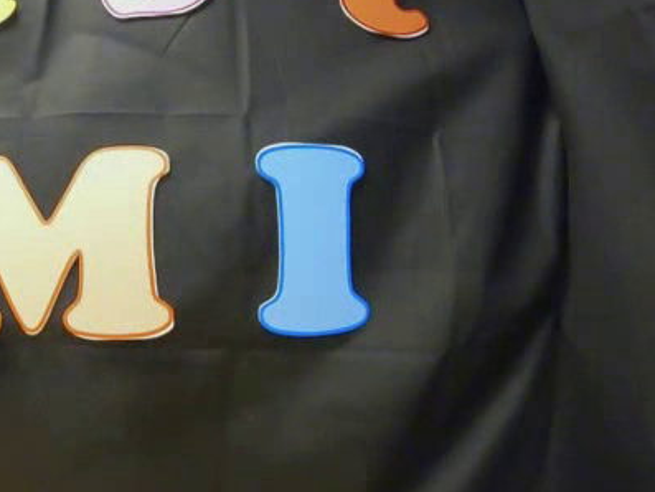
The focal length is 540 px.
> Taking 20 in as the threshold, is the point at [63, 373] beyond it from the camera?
Yes.
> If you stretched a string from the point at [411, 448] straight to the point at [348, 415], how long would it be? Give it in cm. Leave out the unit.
13.0
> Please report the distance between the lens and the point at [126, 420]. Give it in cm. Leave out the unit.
66.1
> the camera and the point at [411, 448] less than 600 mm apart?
No.
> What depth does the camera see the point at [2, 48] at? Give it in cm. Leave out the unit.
69.6
